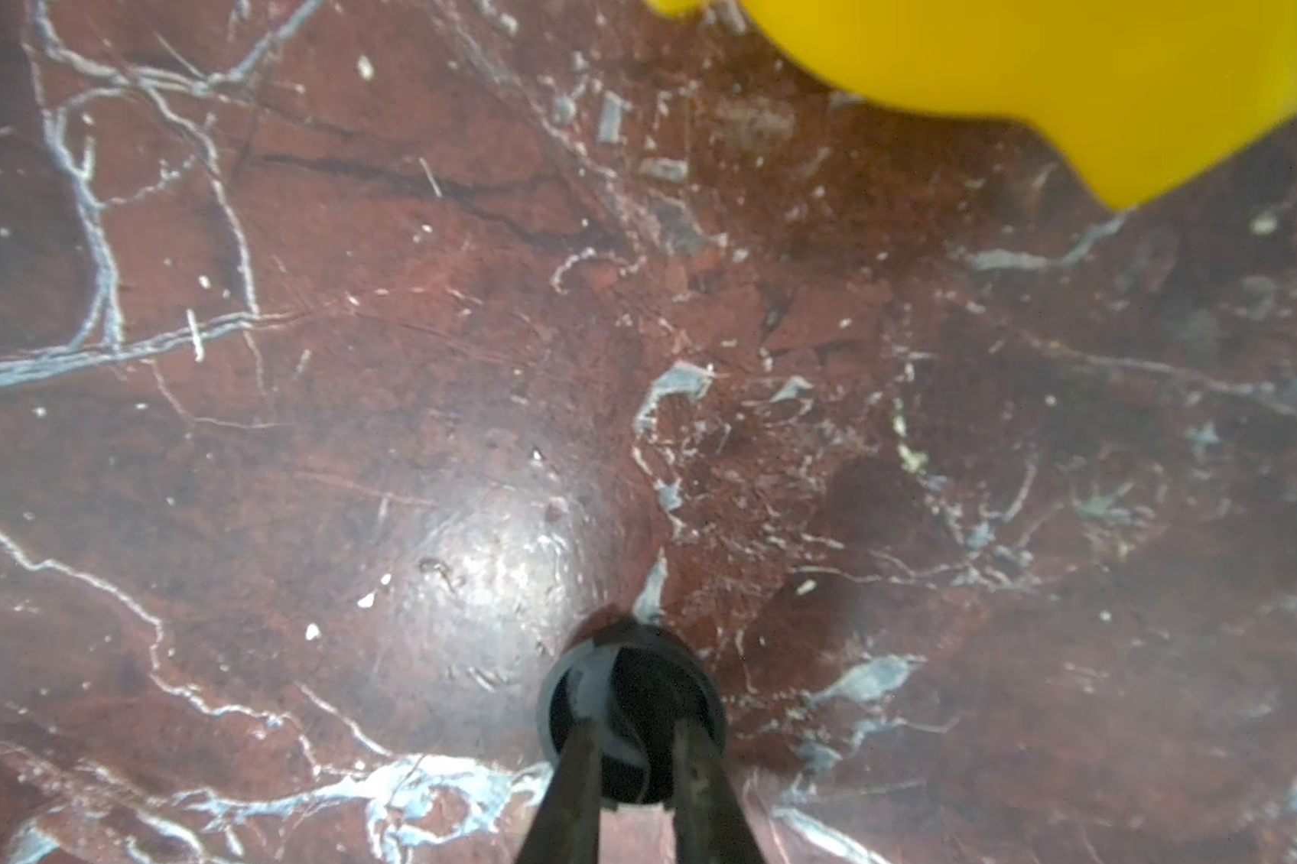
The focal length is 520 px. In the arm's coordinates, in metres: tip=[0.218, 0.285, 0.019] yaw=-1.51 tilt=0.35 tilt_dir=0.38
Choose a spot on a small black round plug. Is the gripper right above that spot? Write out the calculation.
Small black round plug: at (641, 667)
Spot straight below the gripper: (640, 727)
Error right in the picture ≈ 0.000 m
Error up in the picture ≈ 0.011 m
Picture right, in the arm's axes = (cos(yaw), sin(yaw)) = (cos(-1.51), sin(-1.51)) = (0.061, -0.998)
Picture up, in the arm's axes = (-sin(yaw), cos(yaw)) = (0.998, 0.061)
Move = error right · picture right + error up · picture up = 0.000 · (0.061, -0.998) + 0.011 · (0.998, 0.061) = (0.011, 0.001) m
New position = tip + move = (0.218, 0.285) + (0.011, 0.001) = (0.229, 0.286) m
Distance to move = √(0.011² + 0.001²) = 0.011 m
Lined up (within 0.02 m)? 0.011 < 0.02, so yes
